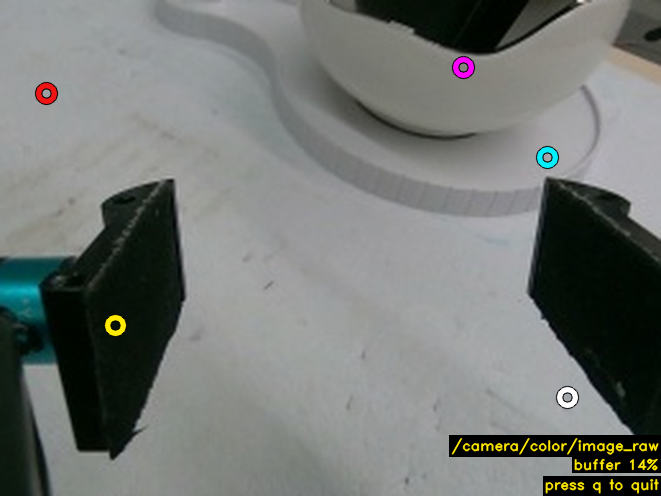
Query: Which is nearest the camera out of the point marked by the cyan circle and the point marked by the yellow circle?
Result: the point marked by the yellow circle
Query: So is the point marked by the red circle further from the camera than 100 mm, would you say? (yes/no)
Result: yes
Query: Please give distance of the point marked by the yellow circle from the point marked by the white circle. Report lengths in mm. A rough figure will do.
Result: 159 mm
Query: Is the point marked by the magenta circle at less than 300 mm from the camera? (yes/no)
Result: yes
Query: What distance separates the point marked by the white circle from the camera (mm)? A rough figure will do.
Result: 188 mm
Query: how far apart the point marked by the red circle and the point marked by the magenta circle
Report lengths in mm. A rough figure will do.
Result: 190 mm
